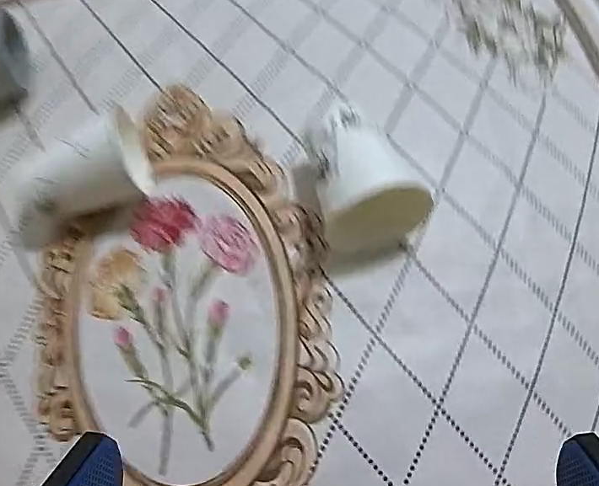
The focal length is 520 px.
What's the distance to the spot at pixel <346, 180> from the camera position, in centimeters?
The camera is 31 cm from the spot at pixel <346, 180>.
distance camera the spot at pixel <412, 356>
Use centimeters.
33 cm from the camera.
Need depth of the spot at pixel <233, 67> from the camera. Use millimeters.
436 mm from the camera.
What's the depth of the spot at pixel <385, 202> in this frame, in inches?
It's about 12 in away.
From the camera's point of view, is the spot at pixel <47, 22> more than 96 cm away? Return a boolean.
False
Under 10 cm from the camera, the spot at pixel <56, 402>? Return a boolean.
False
